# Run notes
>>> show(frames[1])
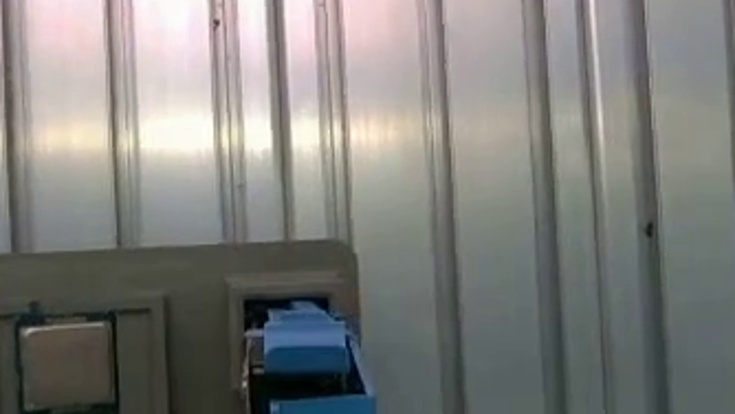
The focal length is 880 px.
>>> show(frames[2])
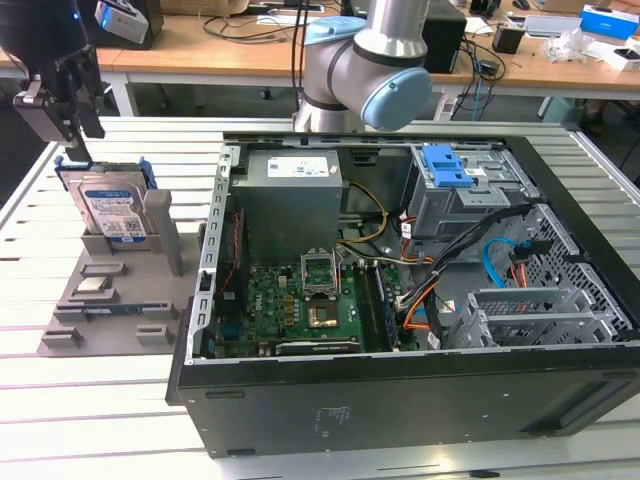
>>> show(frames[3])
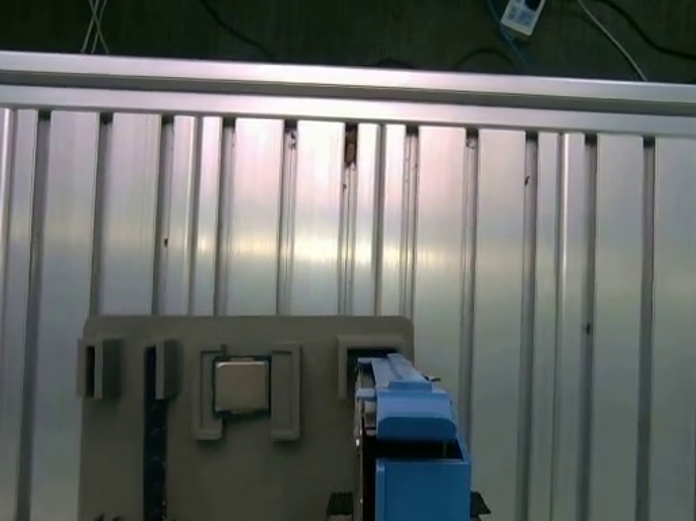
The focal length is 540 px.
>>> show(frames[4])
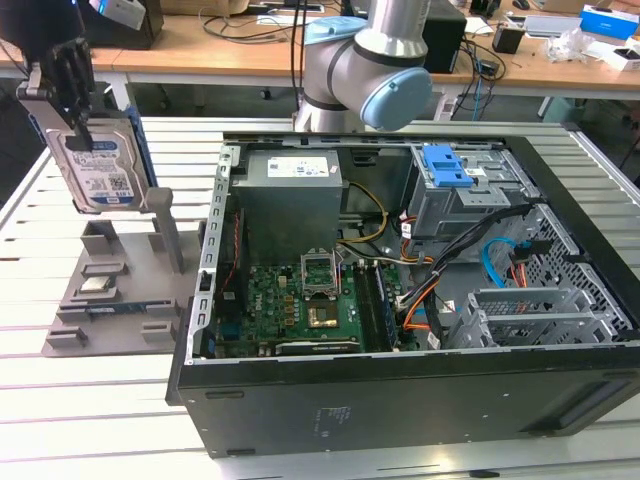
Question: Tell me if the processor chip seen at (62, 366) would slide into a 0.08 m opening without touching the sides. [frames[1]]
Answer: Yes

